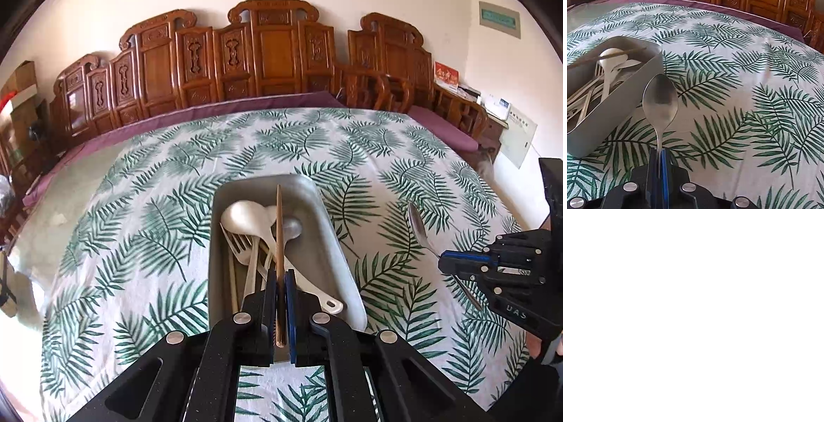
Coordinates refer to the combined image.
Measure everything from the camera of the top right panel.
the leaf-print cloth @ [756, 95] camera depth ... 27.7 centimeters
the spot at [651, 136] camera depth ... 20.6 centimeters
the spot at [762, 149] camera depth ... 21.0 centimeters
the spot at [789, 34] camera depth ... 85.2 centimeters
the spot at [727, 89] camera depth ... 28.0 centimeters
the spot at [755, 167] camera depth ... 19.2 centimeters
